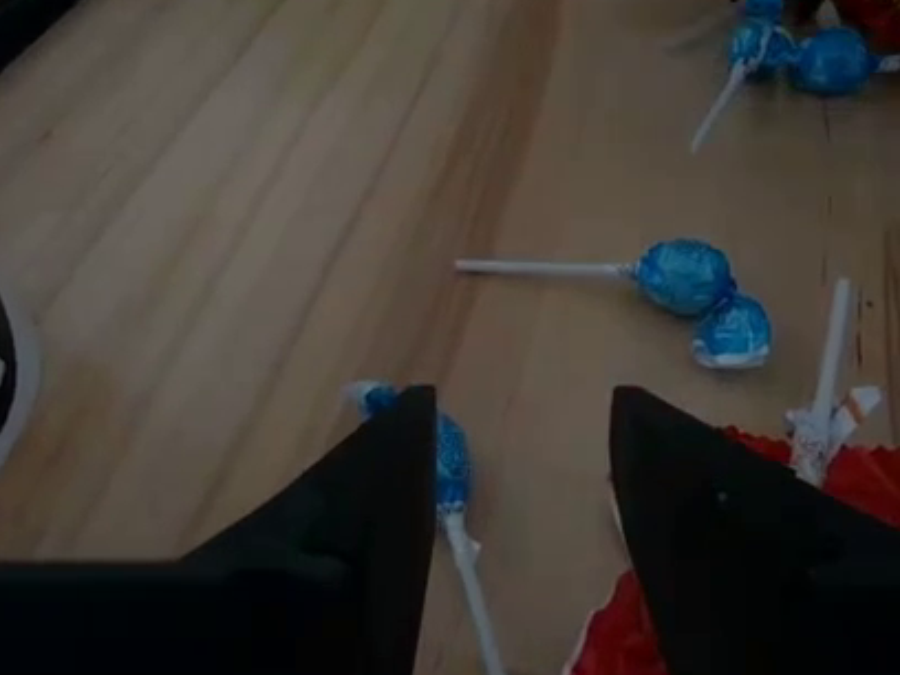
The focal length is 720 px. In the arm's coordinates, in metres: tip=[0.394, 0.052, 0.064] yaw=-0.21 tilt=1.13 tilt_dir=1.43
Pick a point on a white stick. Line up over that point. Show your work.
White stick: pixel (459, 545)
Spot straight below the gripper: (558, 588)
Gap right in the picture ~ -0.022 m
Gap up in the picture ~ 0.010 m
Picture right, in the arm's axes = (cos(yaw), sin(yaw)) = (cos(-0.21), sin(-0.21)) = (0.978, -0.208)
Picture up, in the arm's axes = (-sin(yaw), cos(yaw)) = (0.208, 0.978)
Move = gap right * picture right + gap up * picture up = -0.022 * (0.978, -0.208) + 0.010 * (0.208, 0.978) = (-0.019, 0.014) m
Target = tip + move = (0.394, 0.052) + (-0.019, 0.014) = (0.375, 0.066) m
Length of the move = sqrt((-0.019)**2 + 0.014**2) = 0.024 m
Lined up already (within 0.02 m)? 0.024 >= 0.02, so no
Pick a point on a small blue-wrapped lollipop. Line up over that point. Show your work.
Small blue-wrapped lollipop: pixel (680, 274)
Spot straight below the gripper: (558, 588)
Gap right in the picture ~ 0.038 m
Gap up in the picture ~ 0.070 m
Picture right, in the arm's axes = (cos(yaw), sin(yaw)) = (cos(-0.21), sin(-0.21)) = (0.978, -0.208)
Picture up, in the arm's axes = (-sin(yaw), cos(yaw)) = (0.208, 0.978)
Move = gap right * picture right + gap up * picture up = 0.038 * (0.978, -0.208) + 0.070 * (0.208, 0.978) = (0.052, 0.061) m
Target = tip + move = (0.394, 0.052) + (0.052, 0.061) = (0.446, 0.113) m
Length of the move = sqrt(0.052**2 + 0.061**2) = 0.080 m
Lined up already (within 0.02 m)? 0.080 >= 0.02, so no
